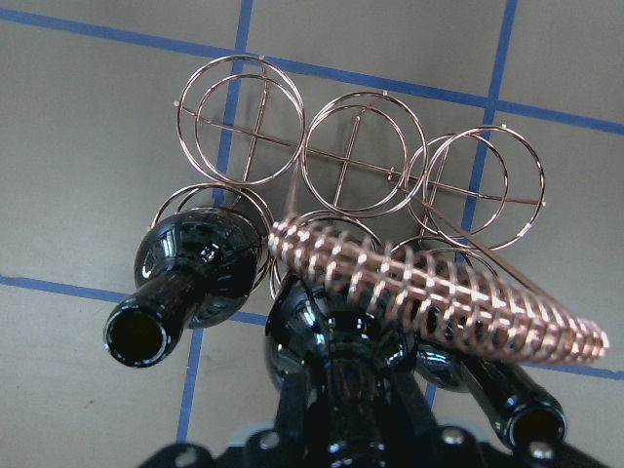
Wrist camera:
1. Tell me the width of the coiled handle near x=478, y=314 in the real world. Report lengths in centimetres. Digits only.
2.1
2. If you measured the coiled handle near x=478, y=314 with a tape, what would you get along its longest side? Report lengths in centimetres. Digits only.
9.2
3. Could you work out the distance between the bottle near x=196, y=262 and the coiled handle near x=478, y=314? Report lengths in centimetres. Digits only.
16.3
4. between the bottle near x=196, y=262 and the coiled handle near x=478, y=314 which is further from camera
bottle
